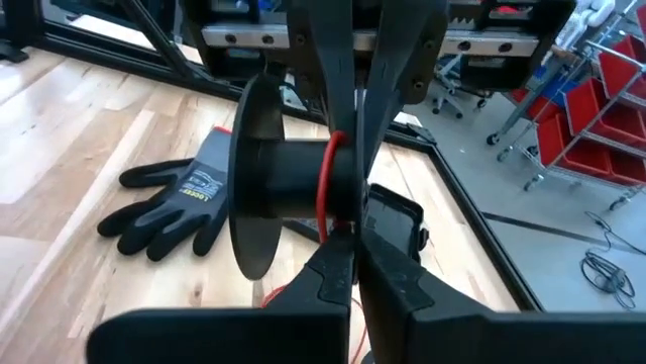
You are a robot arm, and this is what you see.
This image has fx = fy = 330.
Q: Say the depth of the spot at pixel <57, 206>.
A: The spot at pixel <57, 206> sits about 312 mm away.
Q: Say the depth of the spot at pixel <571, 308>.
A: The spot at pixel <571, 308> sits about 1750 mm away.
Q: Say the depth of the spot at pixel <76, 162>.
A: The spot at pixel <76, 162> sits about 358 mm away.
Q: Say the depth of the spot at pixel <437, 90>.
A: The spot at pixel <437, 90> sits about 3599 mm away.
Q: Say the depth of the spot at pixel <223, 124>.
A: The spot at pixel <223, 124> sits about 515 mm away.
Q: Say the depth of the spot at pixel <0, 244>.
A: The spot at pixel <0, 244> sits about 270 mm away.
